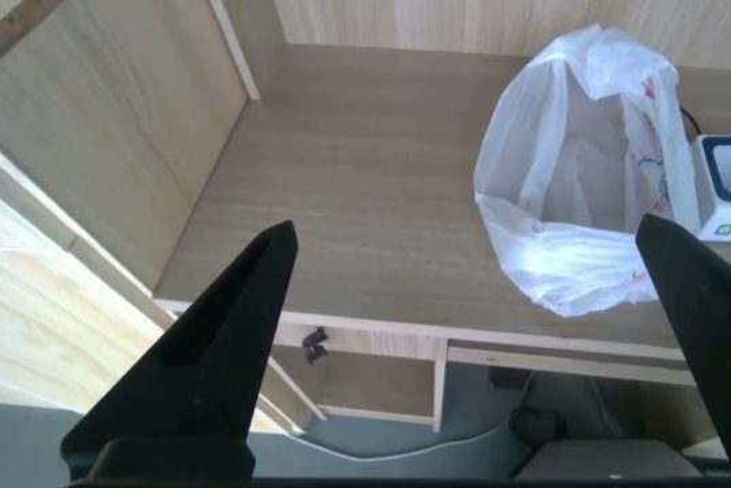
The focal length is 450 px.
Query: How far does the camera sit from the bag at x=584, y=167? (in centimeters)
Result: It's roughly 56 cm from the lens.
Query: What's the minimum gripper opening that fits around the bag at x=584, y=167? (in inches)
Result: roughly 9 in
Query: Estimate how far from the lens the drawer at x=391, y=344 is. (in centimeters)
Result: Approximately 54 cm.
